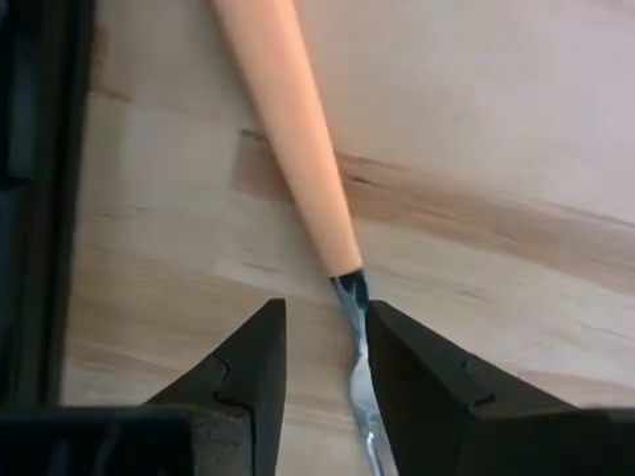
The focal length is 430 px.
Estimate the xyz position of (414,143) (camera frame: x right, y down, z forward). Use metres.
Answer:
(0.026, -0.026, 0.118)

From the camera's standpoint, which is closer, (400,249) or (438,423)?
(438,423)

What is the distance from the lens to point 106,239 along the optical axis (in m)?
0.129

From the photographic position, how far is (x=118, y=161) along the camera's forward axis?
0.123 meters

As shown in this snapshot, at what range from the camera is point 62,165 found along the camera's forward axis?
113 mm

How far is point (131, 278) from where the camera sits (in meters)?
0.132

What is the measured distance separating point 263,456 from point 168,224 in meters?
0.079

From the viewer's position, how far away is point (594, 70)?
0.112 meters

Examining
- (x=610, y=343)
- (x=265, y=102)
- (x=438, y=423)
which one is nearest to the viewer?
(x=438, y=423)

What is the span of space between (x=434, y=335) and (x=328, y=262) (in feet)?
0.137

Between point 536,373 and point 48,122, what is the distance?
15.4 centimetres

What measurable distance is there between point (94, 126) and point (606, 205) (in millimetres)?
145

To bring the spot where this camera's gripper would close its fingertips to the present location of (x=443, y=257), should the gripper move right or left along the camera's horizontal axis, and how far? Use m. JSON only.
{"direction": "right", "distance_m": 0.034}

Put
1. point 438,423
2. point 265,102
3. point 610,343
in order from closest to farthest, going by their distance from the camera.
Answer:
point 438,423 < point 265,102 < point 610,343

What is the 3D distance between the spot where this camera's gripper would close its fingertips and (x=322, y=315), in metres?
0.022

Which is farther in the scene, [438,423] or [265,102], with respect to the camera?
[265,102]

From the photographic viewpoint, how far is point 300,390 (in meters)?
0.139

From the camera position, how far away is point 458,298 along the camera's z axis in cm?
12.9

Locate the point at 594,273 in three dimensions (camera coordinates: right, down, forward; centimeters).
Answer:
(7.8, 1.0, 12.5)

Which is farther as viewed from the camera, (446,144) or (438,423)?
(446,144)

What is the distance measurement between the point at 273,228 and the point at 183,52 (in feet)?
0.179

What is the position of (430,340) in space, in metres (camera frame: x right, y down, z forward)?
(0.021, 0.019, 0.082)

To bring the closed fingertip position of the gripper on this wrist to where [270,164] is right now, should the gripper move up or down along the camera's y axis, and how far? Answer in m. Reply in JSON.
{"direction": "up", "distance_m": 0.041}

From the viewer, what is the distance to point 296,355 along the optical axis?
0.445 ft

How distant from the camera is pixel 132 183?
0.124 meters

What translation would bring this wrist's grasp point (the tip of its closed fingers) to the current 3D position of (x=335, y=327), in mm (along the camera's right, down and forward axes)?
(3, 7, 23)

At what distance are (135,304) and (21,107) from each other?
6.5 cm
